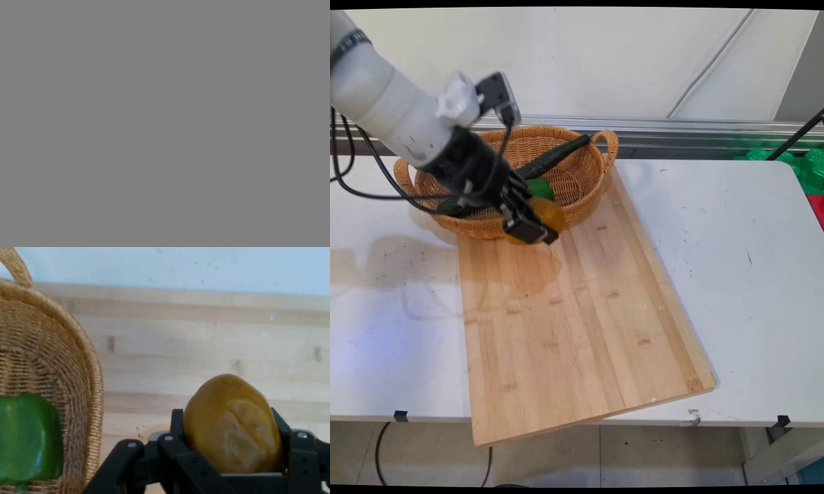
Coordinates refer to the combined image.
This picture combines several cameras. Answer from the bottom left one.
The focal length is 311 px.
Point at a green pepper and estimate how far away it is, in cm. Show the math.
Position in the image: (28, 437)
Endpoints: (31, 394), (31, 481)
Apparent size = 481 - 394 = 87 px
True size ~ 7.8 cm
Depth = focal length * true size / apparent size = 311 * 7.8 / 87 = 27.9 cm
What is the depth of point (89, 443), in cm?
26.0
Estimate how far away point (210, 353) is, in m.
0.376
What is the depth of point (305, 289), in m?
0.417
